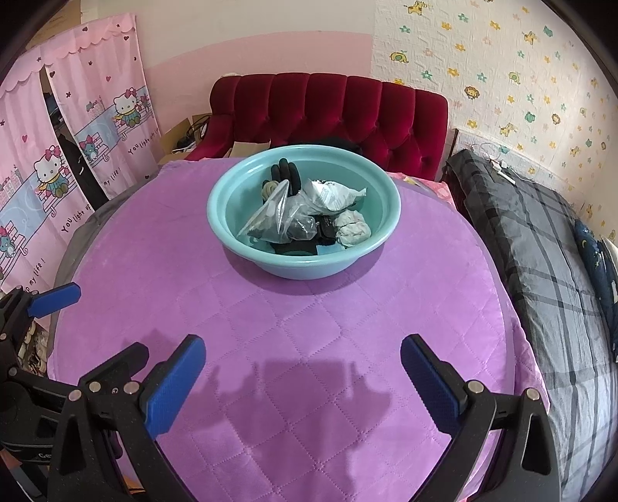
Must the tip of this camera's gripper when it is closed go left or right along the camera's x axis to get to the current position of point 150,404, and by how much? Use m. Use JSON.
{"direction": "left", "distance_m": 0.054}

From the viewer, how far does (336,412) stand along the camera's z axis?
23.3 cm

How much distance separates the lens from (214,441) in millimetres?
214

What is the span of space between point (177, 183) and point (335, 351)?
505 mm

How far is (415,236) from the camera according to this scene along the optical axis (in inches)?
14.88

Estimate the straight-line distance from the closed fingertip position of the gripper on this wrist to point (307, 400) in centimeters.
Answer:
16.4

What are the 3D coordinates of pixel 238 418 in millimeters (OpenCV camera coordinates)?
(-78, 178, 233)

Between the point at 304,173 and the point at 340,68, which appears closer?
the point at 304,173

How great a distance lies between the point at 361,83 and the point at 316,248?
1042 mm

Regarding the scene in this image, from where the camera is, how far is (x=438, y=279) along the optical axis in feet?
1.07

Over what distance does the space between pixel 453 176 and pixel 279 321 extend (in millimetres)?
1344

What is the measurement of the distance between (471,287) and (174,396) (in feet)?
1.31

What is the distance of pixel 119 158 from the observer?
97.9cm

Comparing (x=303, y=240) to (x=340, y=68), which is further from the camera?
(x=340, y=68)

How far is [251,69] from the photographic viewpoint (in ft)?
3.08

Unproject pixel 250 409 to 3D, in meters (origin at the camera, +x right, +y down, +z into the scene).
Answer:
(-0.065, 0.168, 0.240)

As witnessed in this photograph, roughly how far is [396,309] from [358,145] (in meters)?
0.99

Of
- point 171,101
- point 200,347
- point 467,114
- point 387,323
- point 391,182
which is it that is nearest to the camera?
point 200,347

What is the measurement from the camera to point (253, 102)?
38.47 inches

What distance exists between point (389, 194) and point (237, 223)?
0.772ft

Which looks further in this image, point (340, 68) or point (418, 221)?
point (340, 68)

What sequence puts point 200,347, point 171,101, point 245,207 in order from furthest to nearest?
point 171,101, point 245,207, point 200,347

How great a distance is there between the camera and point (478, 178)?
34.80 inches

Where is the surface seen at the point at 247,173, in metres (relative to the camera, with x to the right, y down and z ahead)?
(-0.098, -0.161, 0.375)

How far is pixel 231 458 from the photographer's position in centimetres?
20.2

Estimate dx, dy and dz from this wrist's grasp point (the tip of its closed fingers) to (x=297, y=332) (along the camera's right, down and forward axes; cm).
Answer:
(-1.1, 4.6, 16.6)

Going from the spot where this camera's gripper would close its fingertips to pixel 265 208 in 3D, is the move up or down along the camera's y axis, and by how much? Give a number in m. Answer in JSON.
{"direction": "up", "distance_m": 0.119}
